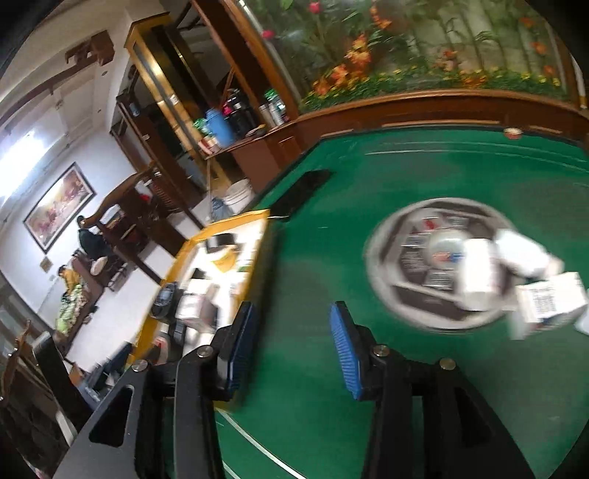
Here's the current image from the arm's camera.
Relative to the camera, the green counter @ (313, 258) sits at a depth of 29.7 centimeters.
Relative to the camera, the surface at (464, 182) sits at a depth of 26.1 centimeters.
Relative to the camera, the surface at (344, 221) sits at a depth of 32.4 centimeters.
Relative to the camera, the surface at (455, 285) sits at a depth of 17.8 centimeters.
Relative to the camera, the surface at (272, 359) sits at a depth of 21.3 centimeters.
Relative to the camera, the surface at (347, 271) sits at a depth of 25.7 centimeters.
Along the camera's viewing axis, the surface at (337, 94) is 107.7 centimeters out.
